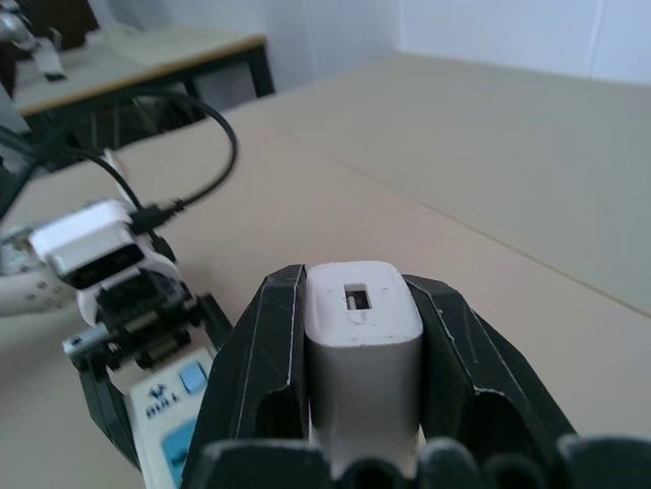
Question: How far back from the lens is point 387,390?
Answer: 7 centimeters

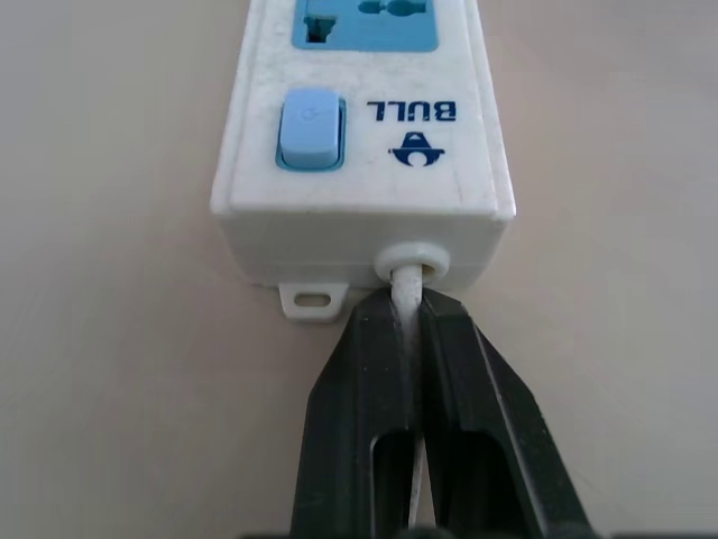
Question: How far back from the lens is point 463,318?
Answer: 8 centimeters

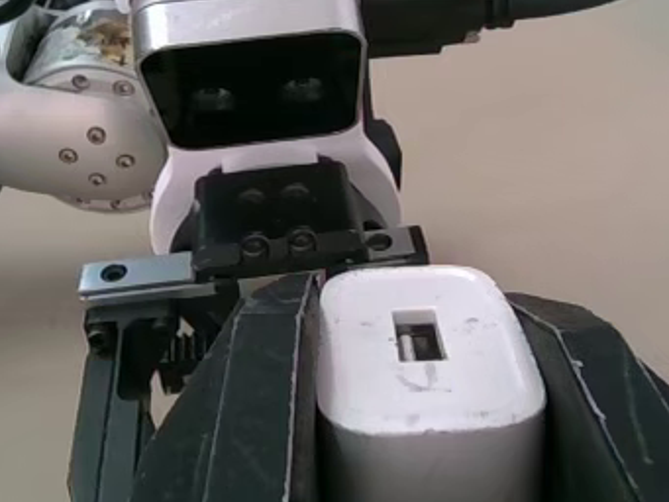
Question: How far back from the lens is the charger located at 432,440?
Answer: 7 centimeters

